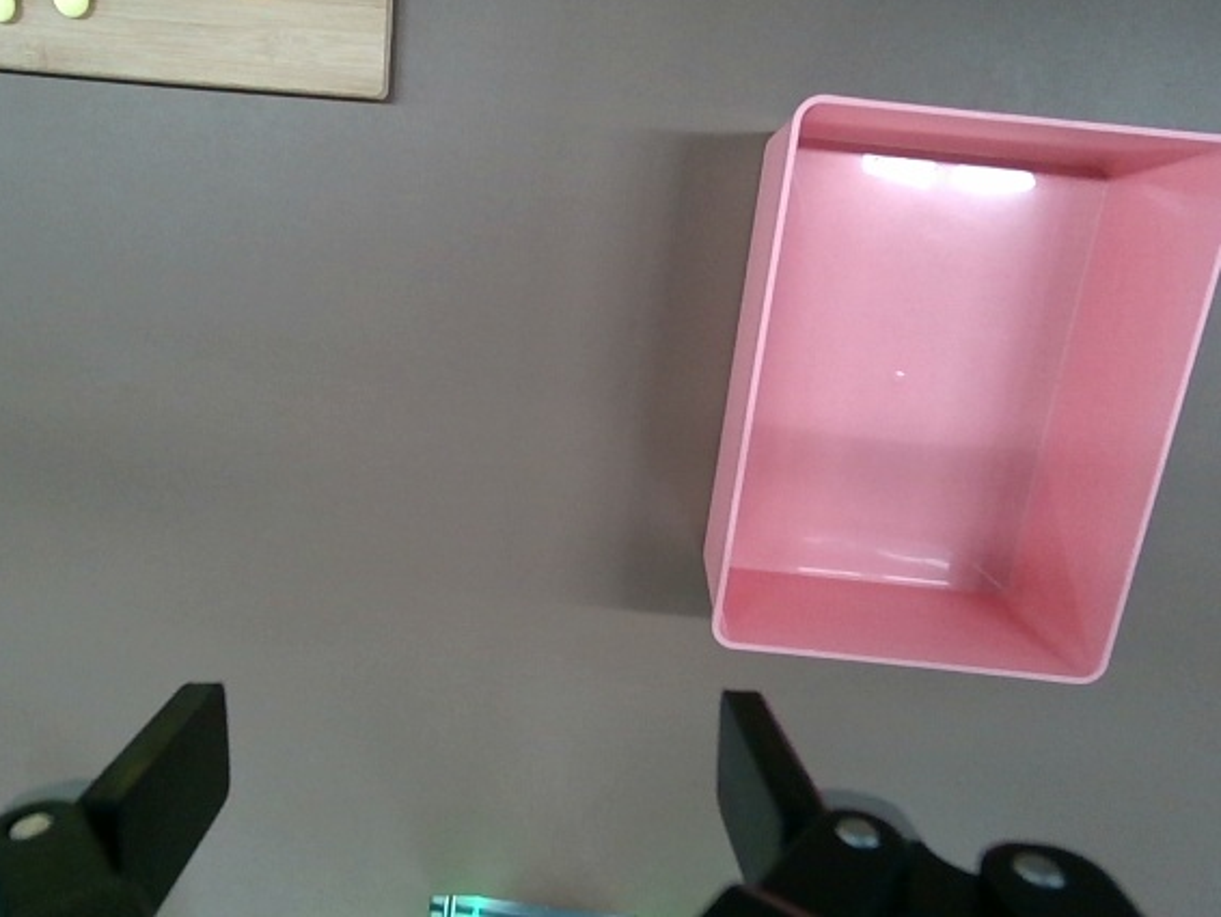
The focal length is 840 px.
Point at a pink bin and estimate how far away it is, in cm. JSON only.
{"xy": [978, 296], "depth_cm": 54.9}
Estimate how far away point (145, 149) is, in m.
0.548
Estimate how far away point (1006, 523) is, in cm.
58.3
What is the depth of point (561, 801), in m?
0.648
